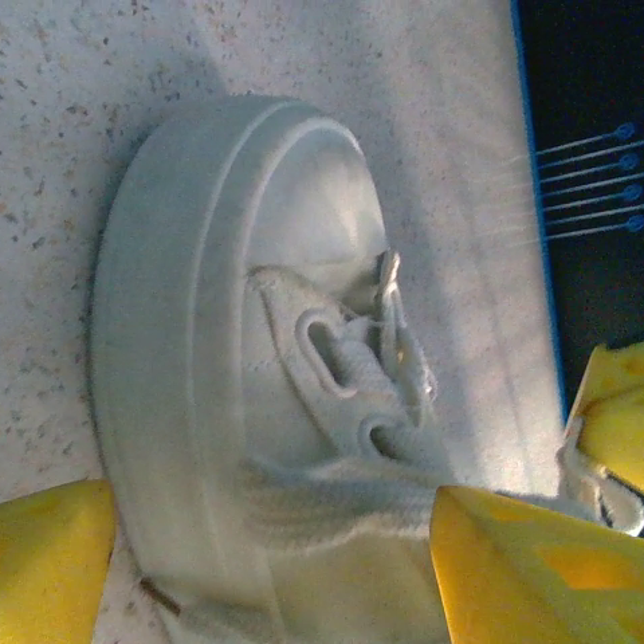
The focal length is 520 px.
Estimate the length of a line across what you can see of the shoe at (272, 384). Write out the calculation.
Actual span ≈ 8.8 cm
Opposite edges: (97, 425), (420, 350)
Span in the image = √((420 - 97)² + (425 - 350)²) = 332 px
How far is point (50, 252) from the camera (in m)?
0.129
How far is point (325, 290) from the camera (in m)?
0.136
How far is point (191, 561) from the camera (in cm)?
12.7
